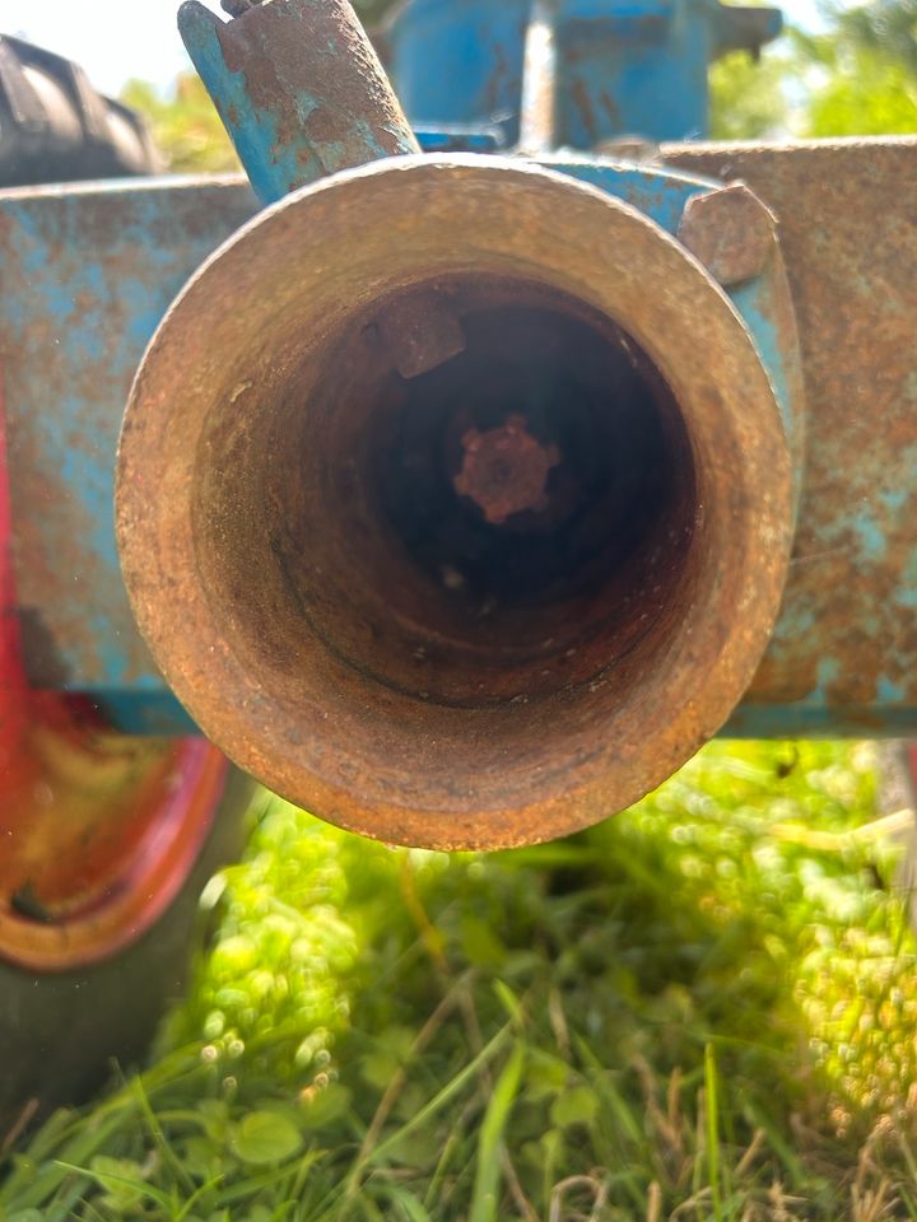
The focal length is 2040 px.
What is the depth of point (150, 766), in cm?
51.4
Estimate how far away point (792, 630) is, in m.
0.437
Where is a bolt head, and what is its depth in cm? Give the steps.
Pixel: (729, 233)
Edges: (698, 195), (760, 271)
Apparent span = √((760 − 698)² + (271 − 195)²) = 98 px
Actual span ≈ 2.0 cm
Depth = focal length × actual span / apparent span = 2040 × 2.0 / 98 = 41.6 cm
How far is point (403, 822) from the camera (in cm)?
36.9
